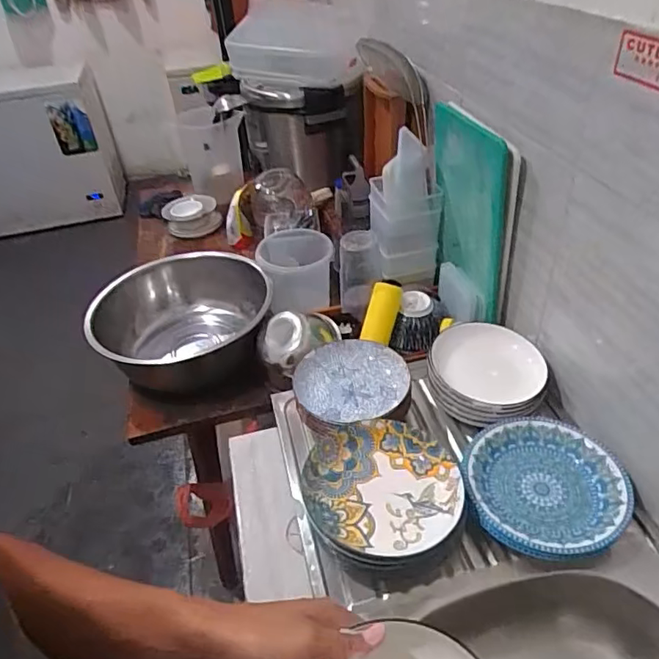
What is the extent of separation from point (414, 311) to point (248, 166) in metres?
0.875

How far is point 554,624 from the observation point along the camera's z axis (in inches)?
29.52

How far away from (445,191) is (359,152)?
47.5 cm

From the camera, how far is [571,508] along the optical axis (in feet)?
2.546

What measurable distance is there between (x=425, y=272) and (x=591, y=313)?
447 millimetres

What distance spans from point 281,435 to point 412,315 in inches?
14.38

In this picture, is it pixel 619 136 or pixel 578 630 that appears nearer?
pixel 619 136

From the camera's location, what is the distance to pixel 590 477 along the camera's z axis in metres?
0.795

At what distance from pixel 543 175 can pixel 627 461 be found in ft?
1.494

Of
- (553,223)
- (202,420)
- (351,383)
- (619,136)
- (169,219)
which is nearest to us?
(619,136)

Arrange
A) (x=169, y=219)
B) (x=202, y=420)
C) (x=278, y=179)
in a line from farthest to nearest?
(x=169, y=219), (x=278, y=179), (x=202, y=420)

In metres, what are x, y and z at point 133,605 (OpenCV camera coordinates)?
(-0.154, 0.217, 0.423)

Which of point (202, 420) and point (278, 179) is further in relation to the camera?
point (278, 179)

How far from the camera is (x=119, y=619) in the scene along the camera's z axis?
0.416 meters

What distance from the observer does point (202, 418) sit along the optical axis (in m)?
1.055

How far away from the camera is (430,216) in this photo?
1.172 metres

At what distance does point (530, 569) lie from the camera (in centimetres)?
73.6

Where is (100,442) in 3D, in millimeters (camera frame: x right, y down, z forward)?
(-831, 408, 1951)

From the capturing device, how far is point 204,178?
1.802m

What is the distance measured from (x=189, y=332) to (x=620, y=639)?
989mm

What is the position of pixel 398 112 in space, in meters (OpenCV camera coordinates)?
(0.162, -0.507, 1.259)

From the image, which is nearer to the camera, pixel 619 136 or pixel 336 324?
pixel 619 136

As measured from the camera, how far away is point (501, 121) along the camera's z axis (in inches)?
37.04
